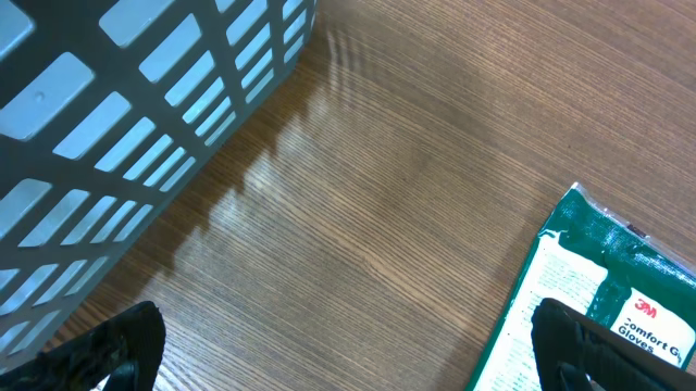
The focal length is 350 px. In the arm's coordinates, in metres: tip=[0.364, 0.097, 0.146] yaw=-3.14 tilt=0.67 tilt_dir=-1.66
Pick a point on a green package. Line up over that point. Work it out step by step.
Green package: at (598, 266)
Where the gripper would land: (332, 290)
Offset right in the image ≈ 0.194 m
Offset up in the image ≈ 0.018 m
Image right, in the arm's axes = (cos(yaw), sin(yaw)) = (cos(-3.14), sin(-3.14)) = (-1.000, -0.002)
Image up, in the arm's axes = (-sin(yaw), cos(yaw)) = (0.002, -1.000)
Move = offset right × image right + offset up × image up = 0.194 × (-1.000, -0.002) + 0.018 × (0.002, -1.000) = (-0.194, -0.018) m
Goal = tip + move = (0.364, 0.097) + (-0.194, -0.018) = (0.170, 0.079) m
Distance to move = √((-0.194)² + (-0.018)²) = 0.195 m
Lined up before the move (within 0.02 m)? 0.195 ≥ 0.02, so no
